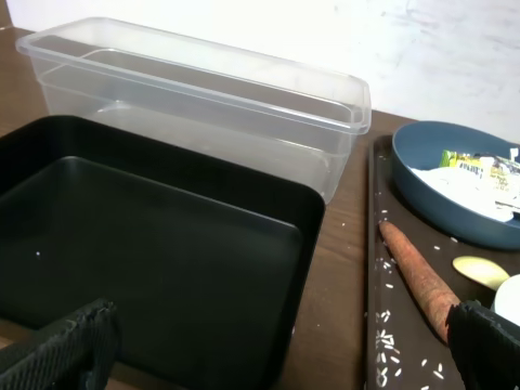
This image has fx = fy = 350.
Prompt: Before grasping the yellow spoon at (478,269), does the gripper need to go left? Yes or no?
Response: No.

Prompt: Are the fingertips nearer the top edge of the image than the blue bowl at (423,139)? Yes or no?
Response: No.

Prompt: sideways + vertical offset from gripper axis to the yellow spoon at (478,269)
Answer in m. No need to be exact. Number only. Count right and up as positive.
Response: [0.17, -0.12]

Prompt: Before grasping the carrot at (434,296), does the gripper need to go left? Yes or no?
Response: No.

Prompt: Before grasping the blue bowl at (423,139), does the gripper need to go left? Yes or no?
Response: No.

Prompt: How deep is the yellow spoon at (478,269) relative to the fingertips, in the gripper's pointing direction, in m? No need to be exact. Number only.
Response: 0.18

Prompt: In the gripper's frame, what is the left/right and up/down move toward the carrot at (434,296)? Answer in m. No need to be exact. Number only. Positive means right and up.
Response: [0.11, -0.11]

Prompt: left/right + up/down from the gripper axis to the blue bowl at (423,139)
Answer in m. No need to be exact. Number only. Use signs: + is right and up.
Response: [0.17, -0.06]

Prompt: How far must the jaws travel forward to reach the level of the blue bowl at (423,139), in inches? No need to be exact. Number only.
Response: 14

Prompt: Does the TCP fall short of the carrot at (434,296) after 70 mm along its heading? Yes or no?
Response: Yes.

